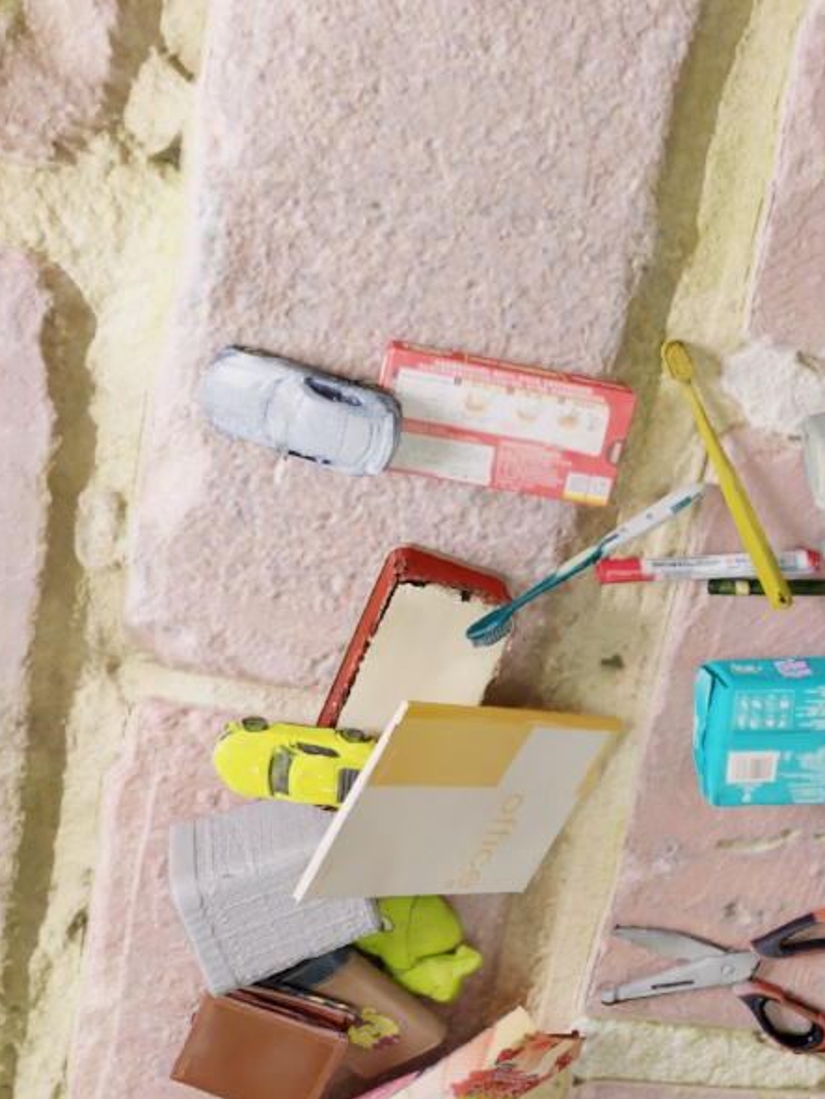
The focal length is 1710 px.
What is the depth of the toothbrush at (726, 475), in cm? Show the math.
Edge pixels: (668, 340), (782, 608)
True size across the view: about 18.2 cm
Size in the image = sqrt((782 - 668)^2 + (608 - 340)^2) = 291 px
Depth = focal length * true size / size in the image = 1710 * 18.2 / 291 = 106.9 cm
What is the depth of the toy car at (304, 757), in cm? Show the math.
Edge pixels: (214, 747), (364, 766)
True size across the view: about 9.1 cm
Size in the image = sqrt((364 - 214)^2 + (766 - 747)^2) = 151 px
Depth = focal length * true size / size in the image = 1710 * 9.1 / 151 = 103.1 cm
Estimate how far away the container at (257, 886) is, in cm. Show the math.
Edge pixels: (201, 973), (375, 903)
True size across the view: about 12.0 cm
Size in the image = sqrt((375 - 201)^2 + (973 - 903)^2) = 188 px
Depth = focal length * true size / size in the image = 1710 * 12.0 / 188 = 109.1 cm
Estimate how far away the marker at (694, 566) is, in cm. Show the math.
Edge pixels: (595, 573), (821, 562)
True size across the view: about 14.6 cm
Size in the image = sqrt((821 - 595)^2 + (573 - 562)^2) = 226 px
Depth = focal length * true size / size in the image = 1710 * 14.6 / 226 = 110.5 cm
